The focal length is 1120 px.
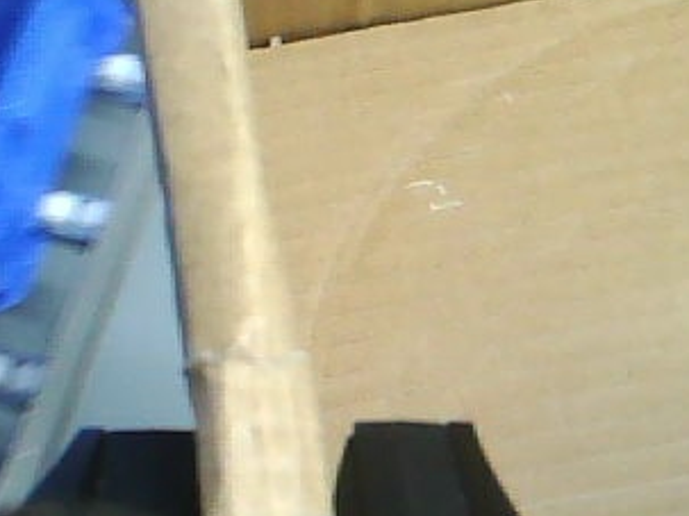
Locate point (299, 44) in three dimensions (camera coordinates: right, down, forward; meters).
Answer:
(-0.014, -0.064, 0.335)

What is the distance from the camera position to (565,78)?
332 mm

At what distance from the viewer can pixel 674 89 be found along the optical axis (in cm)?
33.3

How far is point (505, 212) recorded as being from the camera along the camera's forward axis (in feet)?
1.034

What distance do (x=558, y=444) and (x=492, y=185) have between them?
0.238ft

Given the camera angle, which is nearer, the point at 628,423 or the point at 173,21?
the point at 173,21

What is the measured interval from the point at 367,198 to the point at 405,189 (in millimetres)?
11

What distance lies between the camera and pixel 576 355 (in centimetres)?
30.1

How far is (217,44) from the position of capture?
0.353ft

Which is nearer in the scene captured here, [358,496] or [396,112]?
[358,496]

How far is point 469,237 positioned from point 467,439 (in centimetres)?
21.0

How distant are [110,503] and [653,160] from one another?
0.848 feet

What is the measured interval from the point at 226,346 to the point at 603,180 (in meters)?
0.243

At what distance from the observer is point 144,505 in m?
0.094

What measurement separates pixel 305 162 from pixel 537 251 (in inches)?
2.68

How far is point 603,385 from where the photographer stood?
0.298 meters

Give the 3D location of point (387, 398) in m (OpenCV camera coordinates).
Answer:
(0.011, 0.036, 0.291)

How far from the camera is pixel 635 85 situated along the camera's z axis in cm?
33.2

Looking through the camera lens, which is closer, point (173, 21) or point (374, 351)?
point (173, 21)

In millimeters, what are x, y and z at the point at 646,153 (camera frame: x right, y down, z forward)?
(85, -30, 325)

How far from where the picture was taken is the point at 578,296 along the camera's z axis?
1.006 feet
